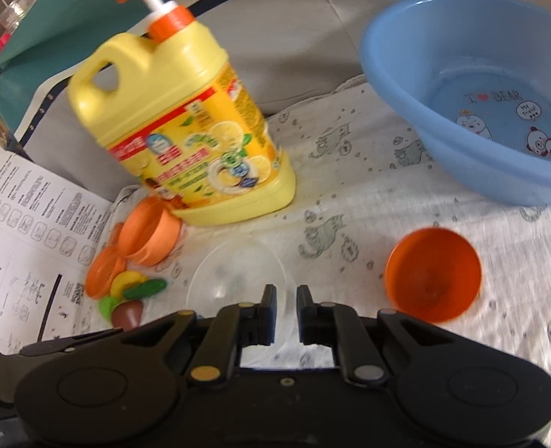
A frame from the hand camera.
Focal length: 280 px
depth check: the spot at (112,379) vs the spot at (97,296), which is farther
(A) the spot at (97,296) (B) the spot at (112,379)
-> (A)
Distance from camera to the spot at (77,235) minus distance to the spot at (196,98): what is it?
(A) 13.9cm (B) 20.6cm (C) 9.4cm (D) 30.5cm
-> (D)
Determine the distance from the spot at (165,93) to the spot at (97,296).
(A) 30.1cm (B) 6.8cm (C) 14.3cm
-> (A)
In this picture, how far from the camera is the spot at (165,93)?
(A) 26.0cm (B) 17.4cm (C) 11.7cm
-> (B)
